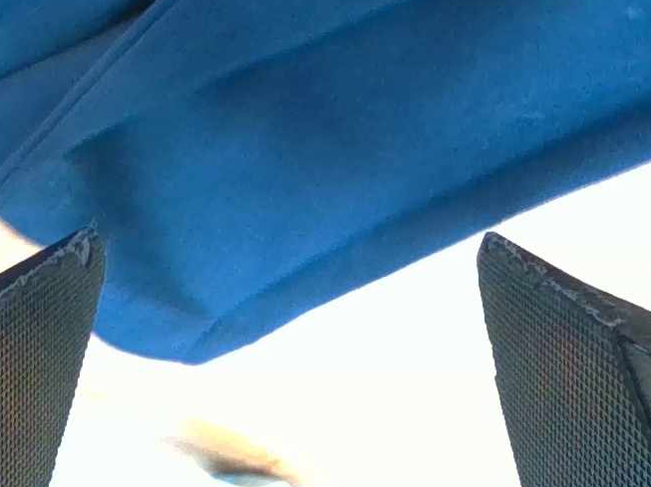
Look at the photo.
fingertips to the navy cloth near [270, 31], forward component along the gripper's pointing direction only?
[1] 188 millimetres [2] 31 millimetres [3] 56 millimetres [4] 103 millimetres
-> [2] 31 millimetres
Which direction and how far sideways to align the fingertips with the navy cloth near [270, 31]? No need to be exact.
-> left by 4 millimetres
